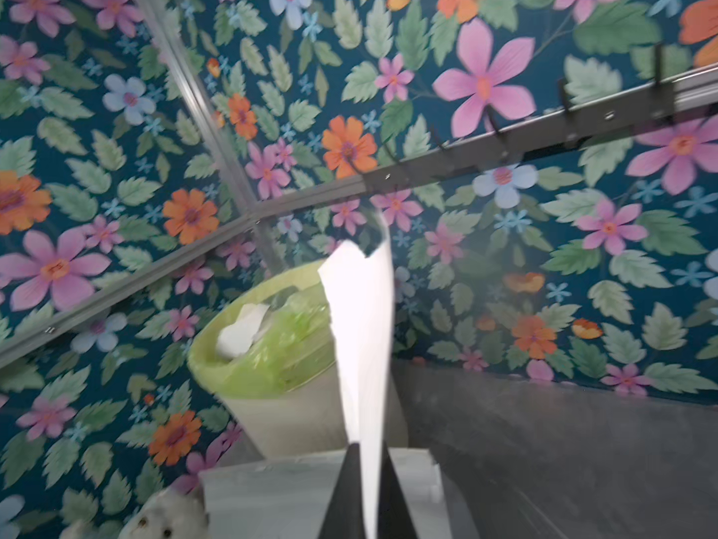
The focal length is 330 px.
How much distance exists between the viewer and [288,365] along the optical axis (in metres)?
0.374

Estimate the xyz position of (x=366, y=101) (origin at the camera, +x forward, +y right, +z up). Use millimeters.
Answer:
(536, 12, 252)

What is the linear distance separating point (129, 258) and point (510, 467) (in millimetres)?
756

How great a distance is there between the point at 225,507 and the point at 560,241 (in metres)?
0.499

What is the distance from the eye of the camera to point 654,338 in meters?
0.458

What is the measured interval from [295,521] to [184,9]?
32.77 inches

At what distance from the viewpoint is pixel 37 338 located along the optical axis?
0.534 meters

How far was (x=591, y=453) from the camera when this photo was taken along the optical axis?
46.0cm

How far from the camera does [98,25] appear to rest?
2.088 feet

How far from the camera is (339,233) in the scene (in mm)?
705

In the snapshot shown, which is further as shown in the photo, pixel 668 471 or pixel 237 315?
pixel 237 315

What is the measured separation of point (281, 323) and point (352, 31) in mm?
411

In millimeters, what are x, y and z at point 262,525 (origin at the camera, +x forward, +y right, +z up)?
(298, -86, -213)

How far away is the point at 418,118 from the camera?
500 millimetres

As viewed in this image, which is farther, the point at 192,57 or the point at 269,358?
the point at 192,57

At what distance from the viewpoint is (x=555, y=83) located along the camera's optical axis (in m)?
0.385

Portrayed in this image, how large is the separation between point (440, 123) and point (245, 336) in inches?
16.25

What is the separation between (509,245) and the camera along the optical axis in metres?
0.512

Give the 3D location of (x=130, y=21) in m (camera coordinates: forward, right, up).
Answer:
(0.675, -0.467, 0.471)

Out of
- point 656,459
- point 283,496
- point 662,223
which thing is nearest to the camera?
point 283,496

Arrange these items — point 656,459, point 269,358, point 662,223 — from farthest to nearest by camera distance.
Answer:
point 656,459 > point 662,223 > point 269,358

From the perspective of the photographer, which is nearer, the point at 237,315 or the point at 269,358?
the point at 269,358

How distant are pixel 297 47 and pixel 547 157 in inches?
16.79
